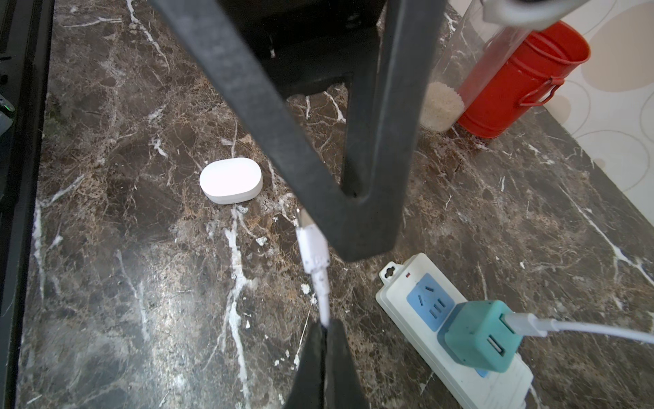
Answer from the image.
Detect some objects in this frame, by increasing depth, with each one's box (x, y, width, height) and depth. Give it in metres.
1. teal usb charger: [437, 300, 86, 73]; 0.156 m
2. white power strip: [376, 253, 157, 156]; 0.181 m
3. red metal bucket: [458, 21, 132, 118]; 0.264 m

